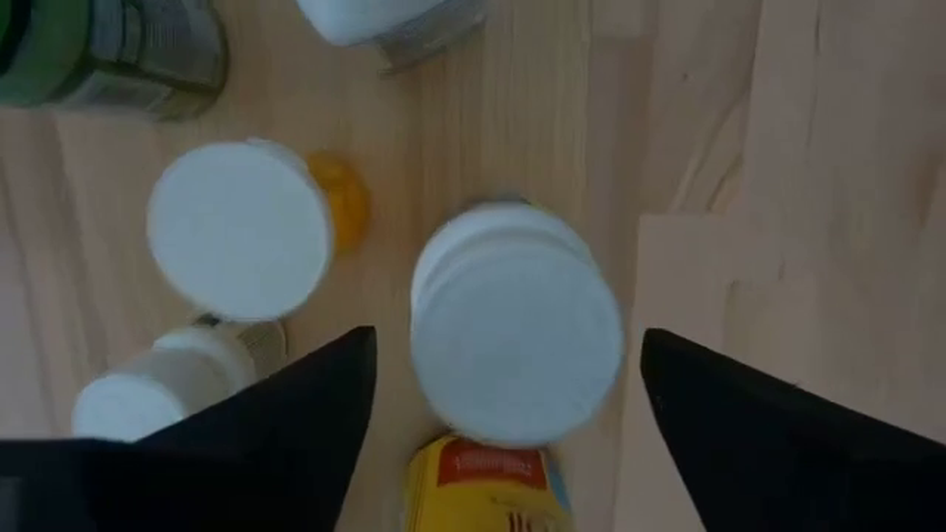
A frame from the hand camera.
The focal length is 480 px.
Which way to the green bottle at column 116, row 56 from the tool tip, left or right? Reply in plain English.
I'd say left.
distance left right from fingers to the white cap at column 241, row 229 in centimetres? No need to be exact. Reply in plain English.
Approximately 7 centimeters left.
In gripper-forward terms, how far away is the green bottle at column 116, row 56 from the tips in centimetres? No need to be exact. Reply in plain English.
Still 3 centimeters.
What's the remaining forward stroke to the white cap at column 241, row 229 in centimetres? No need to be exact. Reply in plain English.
The white cap at column 241, row 229: 2 centimeters.
